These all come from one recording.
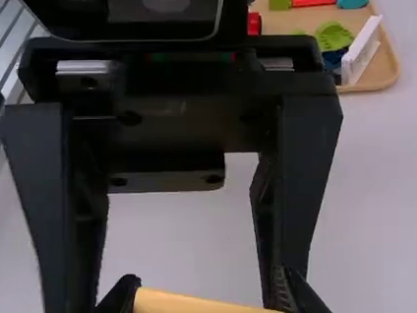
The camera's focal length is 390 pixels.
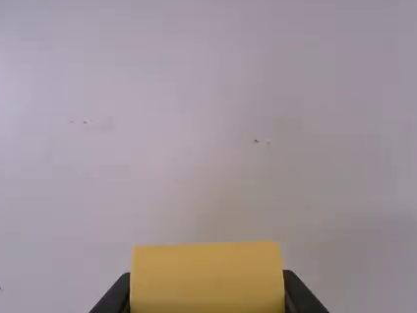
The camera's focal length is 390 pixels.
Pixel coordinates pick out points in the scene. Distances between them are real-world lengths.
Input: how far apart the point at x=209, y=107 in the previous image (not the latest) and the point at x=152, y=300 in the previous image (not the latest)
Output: That's roughly 66 millimetres.
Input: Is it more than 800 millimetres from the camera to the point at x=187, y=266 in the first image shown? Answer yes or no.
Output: no
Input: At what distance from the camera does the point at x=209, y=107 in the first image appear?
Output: Depth: 124 millimetres.
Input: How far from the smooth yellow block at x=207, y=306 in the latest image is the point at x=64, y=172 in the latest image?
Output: I'd say 91 millimetres.
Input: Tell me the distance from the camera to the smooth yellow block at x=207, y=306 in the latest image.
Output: Around 78 millimetres.
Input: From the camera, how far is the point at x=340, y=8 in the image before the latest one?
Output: 562 millimetres from the camera.
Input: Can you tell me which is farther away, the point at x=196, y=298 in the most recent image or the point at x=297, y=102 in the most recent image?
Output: I'd go with the point at x=297, y=102 in the most recent image.
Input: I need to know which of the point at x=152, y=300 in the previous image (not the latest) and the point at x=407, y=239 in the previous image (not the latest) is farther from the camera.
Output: The point at x=407, y=239 in the previous image (not the latest) is deeper.
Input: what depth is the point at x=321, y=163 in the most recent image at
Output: 135 millimetres, roughly.
